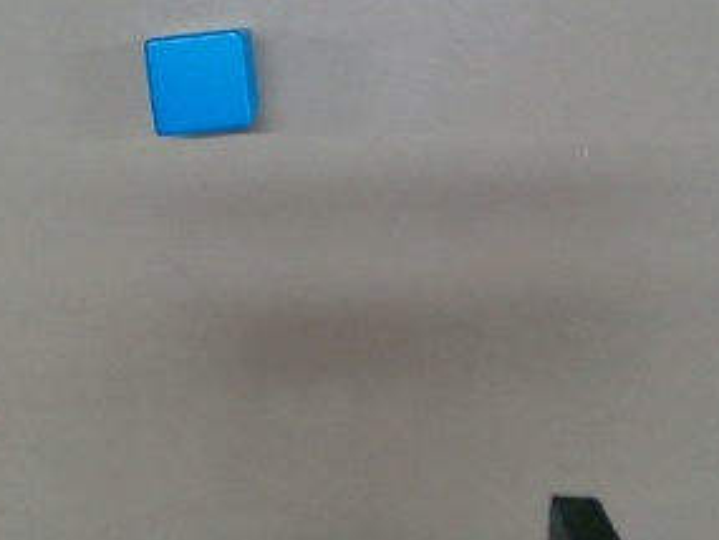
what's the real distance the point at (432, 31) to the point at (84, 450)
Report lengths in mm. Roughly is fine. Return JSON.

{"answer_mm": 317}

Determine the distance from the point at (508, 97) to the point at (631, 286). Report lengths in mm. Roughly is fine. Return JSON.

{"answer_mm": 130}

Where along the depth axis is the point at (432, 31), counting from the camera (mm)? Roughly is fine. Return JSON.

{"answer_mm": 523}

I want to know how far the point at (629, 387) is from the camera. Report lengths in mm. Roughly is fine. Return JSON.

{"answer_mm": 579}

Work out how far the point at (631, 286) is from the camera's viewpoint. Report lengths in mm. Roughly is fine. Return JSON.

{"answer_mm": 563}

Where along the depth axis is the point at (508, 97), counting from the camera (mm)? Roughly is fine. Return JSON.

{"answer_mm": 533}

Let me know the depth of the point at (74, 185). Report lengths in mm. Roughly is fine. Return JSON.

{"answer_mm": 545}

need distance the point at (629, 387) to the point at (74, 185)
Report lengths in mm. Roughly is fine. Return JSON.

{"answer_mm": 338}

